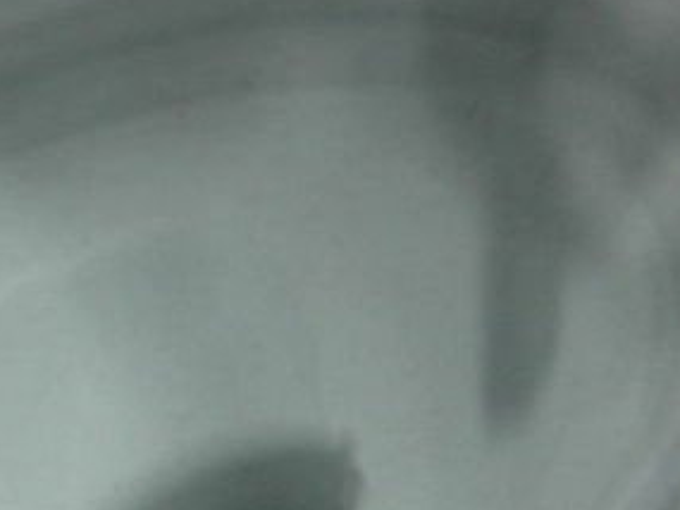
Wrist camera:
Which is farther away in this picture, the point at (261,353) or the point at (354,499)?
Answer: point at (354,499)
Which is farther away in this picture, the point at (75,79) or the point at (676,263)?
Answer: point at (676,263)
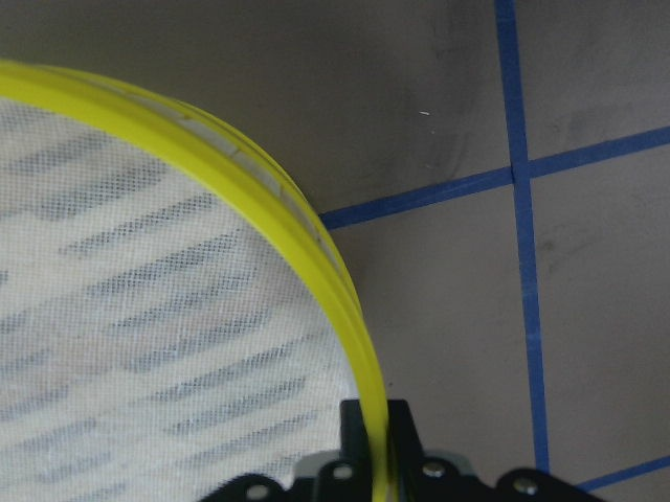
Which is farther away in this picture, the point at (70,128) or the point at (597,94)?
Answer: point at (597,94)
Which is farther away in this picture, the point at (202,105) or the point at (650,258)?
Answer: point at (650,258)
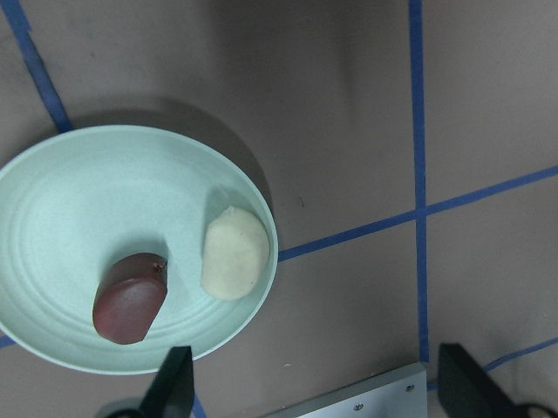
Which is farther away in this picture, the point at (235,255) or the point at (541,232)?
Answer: point at (541,232)
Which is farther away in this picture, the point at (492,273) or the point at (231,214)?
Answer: point at (492,273)
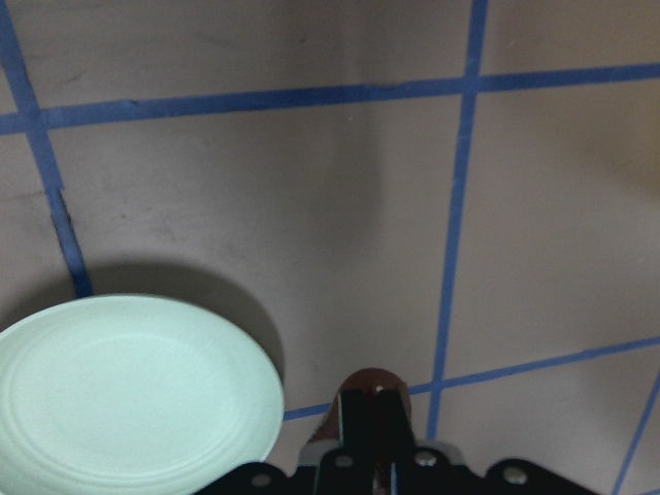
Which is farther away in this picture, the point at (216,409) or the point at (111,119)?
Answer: point at (216,409)
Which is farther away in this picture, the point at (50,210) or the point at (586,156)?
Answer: point at (586,156)
